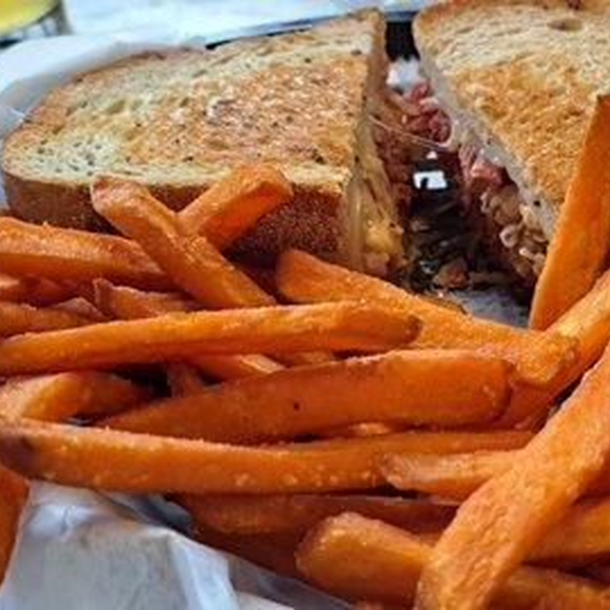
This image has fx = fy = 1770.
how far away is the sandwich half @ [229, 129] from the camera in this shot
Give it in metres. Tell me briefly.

About 0.377 meters from the camera.

